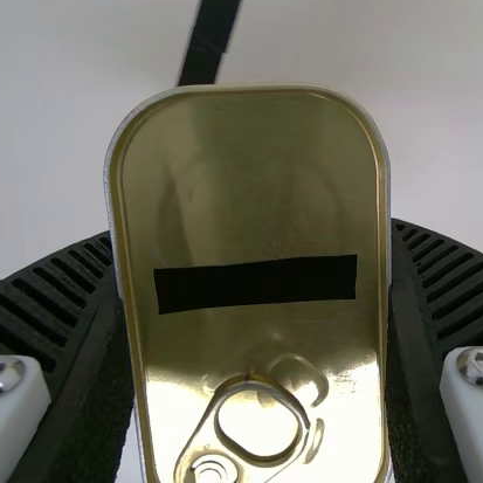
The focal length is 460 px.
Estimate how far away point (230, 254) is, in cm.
9.2
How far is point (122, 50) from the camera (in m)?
0.228
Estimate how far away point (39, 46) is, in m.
0.228
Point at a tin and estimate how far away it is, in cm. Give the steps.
Location: (248, 207)
Opposite edges: (118, 286), (388, 282)
Size in the image = sqrt((388 - 118)^2 + (286 - 282)^2) = 270 px
True size ≈ 5.4 cm
Depth = focal length * true size / size in the image = 460 * 5.4 / 270 = 9.2 cm
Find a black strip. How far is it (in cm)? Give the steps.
Location: (303, 278)
Opposite edges: (156, 291), (356, 275)
Size in the image = sqrt((356 - 156)^2 + (291 - 275)^2) = 201 px
True size ≈ 4.0 cm
Depth = focal length * true size / size in the image = 460 * 4.0 / 201 = 9.2 cm
